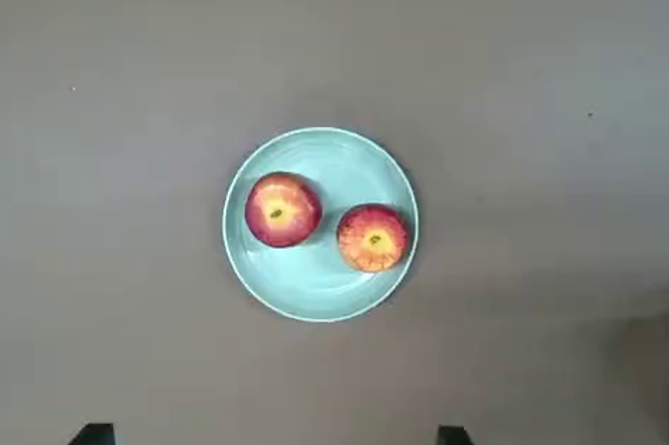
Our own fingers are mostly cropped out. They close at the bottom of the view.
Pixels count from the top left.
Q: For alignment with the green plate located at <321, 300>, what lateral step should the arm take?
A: Maybe 1.6 centimeters right.
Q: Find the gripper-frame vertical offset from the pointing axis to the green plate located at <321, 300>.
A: For the arm to point straight at the green plate located at <321, 300>, its up/down shift in the gripper frame is 5.0 centimeters down.
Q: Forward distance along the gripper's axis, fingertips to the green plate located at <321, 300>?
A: The green plate located at <321, 300> is 42.4 centimeters ahead.
